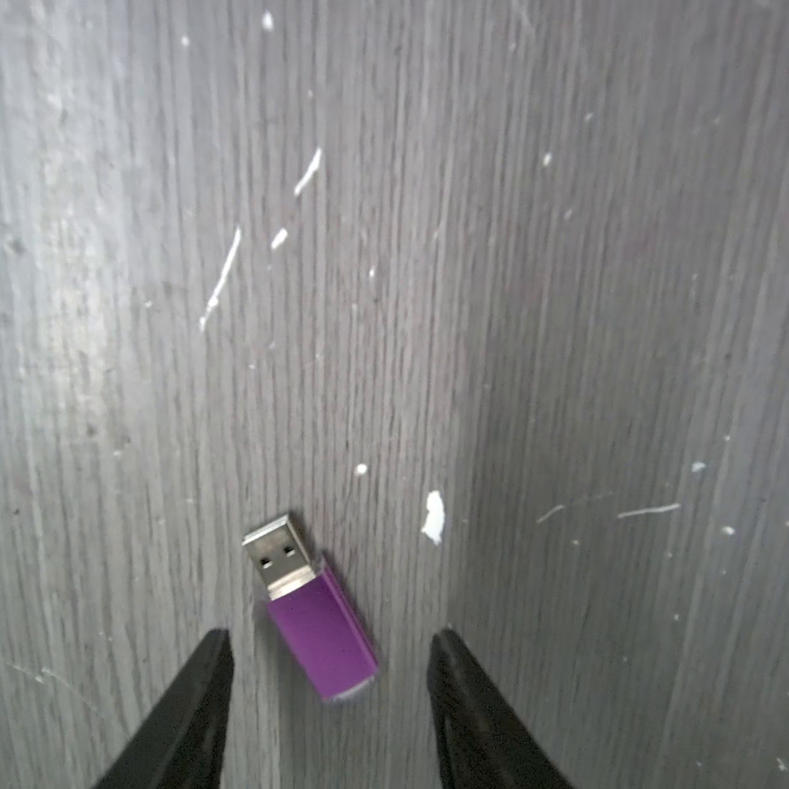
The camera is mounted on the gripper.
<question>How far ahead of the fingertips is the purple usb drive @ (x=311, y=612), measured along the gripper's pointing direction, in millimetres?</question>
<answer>That'd be 10 millimetres.</answer>
